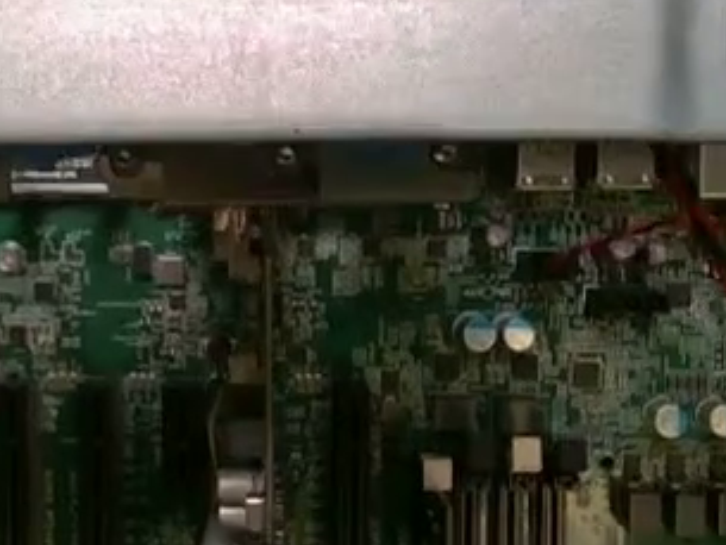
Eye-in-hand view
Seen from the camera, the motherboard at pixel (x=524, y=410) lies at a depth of 0.235 m.
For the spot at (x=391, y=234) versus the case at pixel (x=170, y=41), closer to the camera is the case at pixel (x=170, y=41).
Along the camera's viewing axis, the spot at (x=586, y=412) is 0.241 m out.
